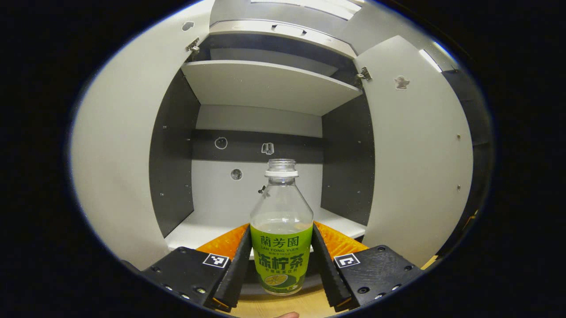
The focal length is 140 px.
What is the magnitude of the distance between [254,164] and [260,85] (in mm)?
285

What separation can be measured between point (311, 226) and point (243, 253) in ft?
0.22

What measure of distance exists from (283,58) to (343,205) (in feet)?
1.98

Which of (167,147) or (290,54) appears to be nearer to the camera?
(167,147)

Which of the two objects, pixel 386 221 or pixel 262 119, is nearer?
pixel 386 221

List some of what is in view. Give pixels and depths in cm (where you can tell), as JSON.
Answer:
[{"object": "back panel", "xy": [252, 176], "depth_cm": 46.7}, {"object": "bottle", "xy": [281, 229], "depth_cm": 10.5}, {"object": "wooden table", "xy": [283, 307]}, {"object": "cabinet", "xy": [265, 84], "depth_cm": 33.2}]

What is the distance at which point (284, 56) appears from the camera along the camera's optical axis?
355 mm

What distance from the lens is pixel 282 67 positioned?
266mm

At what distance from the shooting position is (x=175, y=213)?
0.26 metres

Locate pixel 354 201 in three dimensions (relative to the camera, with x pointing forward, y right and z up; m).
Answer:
(0.363, 0.215, -0.134)

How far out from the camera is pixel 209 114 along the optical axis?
0.42 meters

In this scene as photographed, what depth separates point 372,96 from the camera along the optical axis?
0.28m

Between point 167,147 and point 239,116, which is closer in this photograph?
point 167,147

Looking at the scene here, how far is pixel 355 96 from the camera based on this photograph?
35.0cm

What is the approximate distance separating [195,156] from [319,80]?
0.46 m

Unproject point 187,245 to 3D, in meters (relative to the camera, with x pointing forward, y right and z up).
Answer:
(0.187, -0.193, -0.195)

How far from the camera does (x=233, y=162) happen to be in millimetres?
448

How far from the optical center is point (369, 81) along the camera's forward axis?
27.9 centimetres
